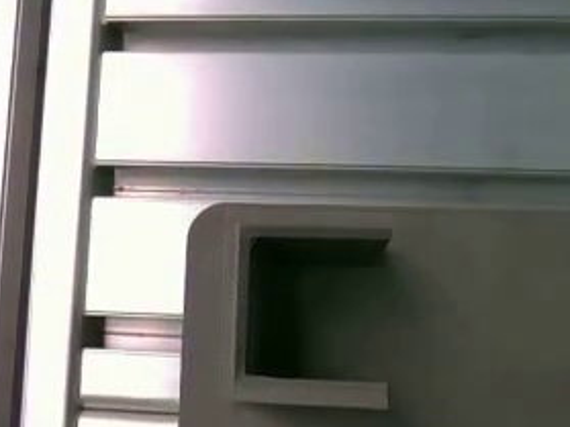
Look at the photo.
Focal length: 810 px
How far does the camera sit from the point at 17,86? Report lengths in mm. Approximately 214 mm
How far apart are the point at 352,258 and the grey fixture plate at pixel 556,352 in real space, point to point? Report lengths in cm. Approximately 5.3 cm
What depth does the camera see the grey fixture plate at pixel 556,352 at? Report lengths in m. Approximately 0.191 m
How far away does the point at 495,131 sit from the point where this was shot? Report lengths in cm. Approximately 20.8 cm
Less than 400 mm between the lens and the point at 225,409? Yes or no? Yes
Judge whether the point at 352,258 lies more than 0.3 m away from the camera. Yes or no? No
